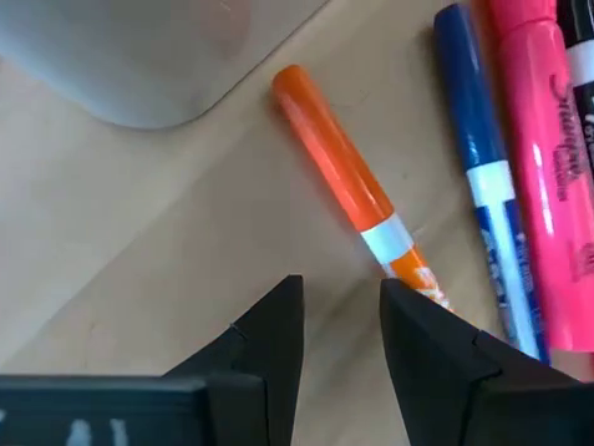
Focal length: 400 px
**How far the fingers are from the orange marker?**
about 33 mm

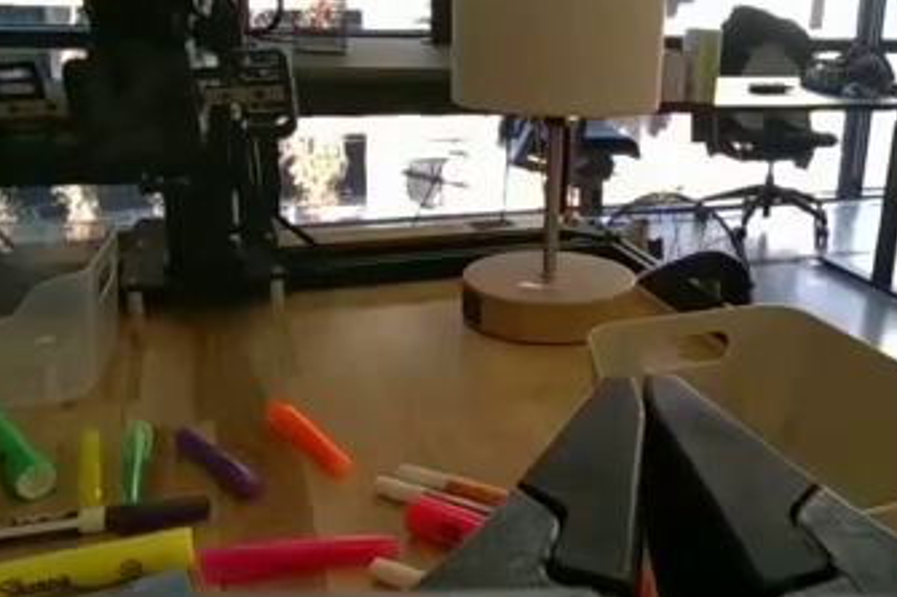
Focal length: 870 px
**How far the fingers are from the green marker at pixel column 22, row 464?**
about 445 mm

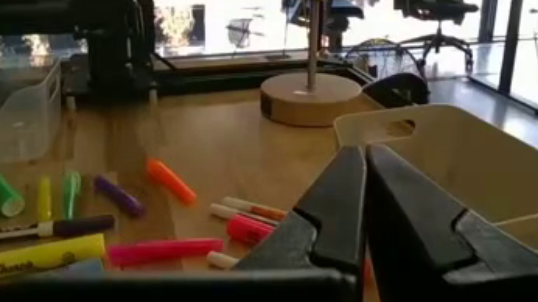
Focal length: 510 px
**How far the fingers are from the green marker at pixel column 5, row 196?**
about 445 mm

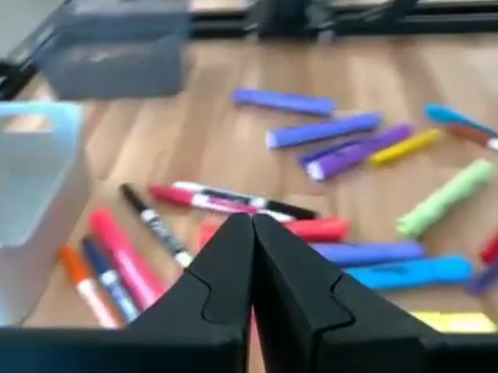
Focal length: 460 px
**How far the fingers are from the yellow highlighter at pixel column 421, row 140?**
about 400 mm

